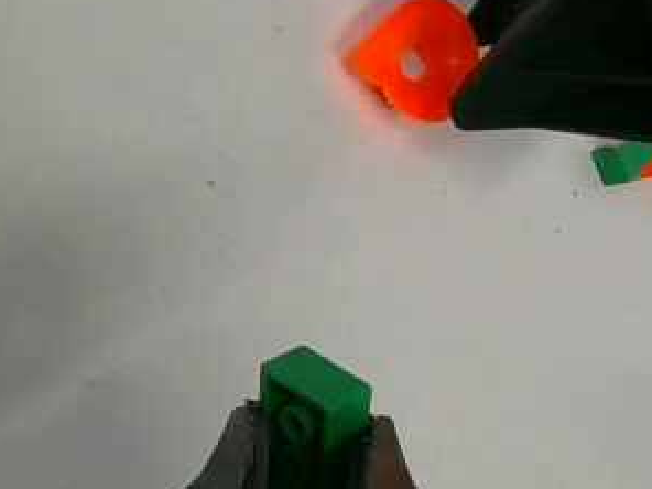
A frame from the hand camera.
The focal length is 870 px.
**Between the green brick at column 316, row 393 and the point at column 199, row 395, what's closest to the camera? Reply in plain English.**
The nearer to the camera, of the green brick at column 316, row 393 and the point at column 199, row 395, is the green brick at column 316, row 393.

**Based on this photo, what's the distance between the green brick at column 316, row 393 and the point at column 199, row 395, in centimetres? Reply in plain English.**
The distance of the green brick at column 316, row 393 from the point at column 199, row 395 is about 16.3 centimetres.

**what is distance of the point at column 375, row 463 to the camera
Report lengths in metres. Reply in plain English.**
From the lens, the point at column 375, row 463 is about 0.114 metres away.

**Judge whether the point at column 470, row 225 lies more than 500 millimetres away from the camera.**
nope

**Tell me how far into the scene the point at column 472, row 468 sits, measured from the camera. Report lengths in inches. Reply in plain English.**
The distance between the lens and the point at column 472, row 468 is 14.2 inches.

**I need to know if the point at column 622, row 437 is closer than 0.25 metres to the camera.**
nope

